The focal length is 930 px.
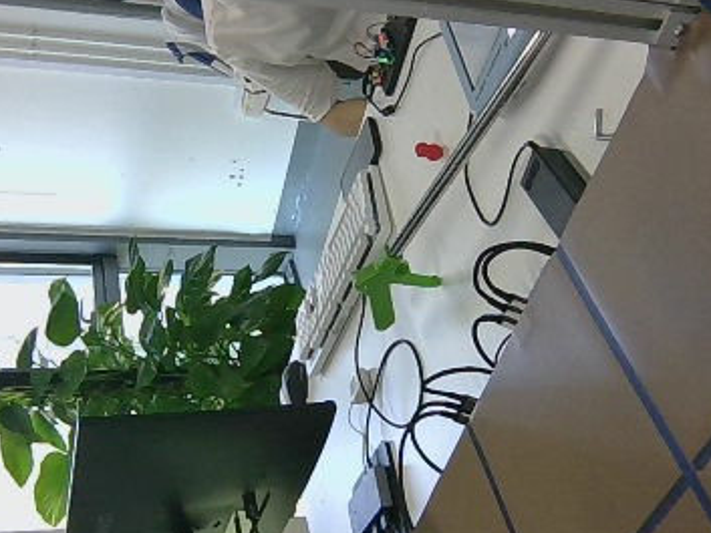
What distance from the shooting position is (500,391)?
90.4cm

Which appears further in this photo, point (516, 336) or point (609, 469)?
point (516, 336)

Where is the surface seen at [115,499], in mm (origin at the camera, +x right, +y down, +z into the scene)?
(-310, 303, 1192)

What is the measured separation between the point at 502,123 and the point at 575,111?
0.14 meters

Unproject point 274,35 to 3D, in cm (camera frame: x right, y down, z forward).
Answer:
(-14.4, -41.4, 166.5)

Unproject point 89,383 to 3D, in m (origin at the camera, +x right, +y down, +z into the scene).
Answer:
(-0.899, 0.395, 3.117)

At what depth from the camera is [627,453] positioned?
2.344 ft

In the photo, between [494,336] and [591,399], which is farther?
[494,336]

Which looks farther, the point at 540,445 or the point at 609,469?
the point at 540,445

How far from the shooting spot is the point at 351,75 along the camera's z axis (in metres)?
1.81

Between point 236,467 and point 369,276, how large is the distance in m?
0.31

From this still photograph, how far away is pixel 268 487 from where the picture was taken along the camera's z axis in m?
1.27

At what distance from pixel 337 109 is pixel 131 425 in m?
0.87

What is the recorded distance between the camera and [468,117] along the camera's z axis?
113.9cm

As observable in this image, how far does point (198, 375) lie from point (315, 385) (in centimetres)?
151.2

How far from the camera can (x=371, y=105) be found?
1459 millimetres

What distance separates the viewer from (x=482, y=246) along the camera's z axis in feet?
3.65

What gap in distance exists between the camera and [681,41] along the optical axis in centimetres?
66.2

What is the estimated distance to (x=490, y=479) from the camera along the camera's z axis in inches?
36.25

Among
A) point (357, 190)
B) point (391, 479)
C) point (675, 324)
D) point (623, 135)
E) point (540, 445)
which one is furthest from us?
point (357, 190)

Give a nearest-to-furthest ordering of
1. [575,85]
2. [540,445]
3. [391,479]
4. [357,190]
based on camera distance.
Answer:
[540,445] → [575,85] → [391,479] → [357,190]

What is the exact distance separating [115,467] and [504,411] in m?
0.51

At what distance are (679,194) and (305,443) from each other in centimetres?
68.9
